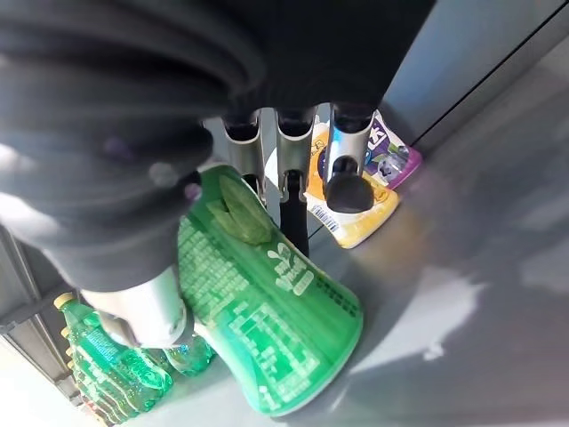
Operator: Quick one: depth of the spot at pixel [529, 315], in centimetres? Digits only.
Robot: 8.7
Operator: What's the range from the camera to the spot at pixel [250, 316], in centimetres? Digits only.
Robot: 10.7
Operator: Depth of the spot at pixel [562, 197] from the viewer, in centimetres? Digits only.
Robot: 11.2
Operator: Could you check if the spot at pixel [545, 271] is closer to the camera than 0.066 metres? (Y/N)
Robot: N
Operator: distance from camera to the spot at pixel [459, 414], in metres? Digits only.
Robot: 0.082
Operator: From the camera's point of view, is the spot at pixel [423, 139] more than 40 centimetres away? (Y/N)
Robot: N
